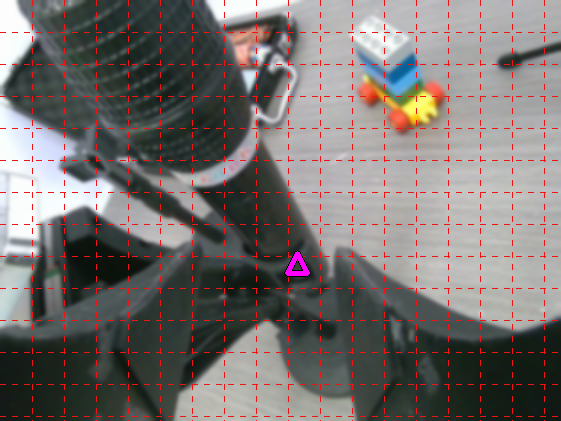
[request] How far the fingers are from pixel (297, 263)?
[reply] 8 centimetres
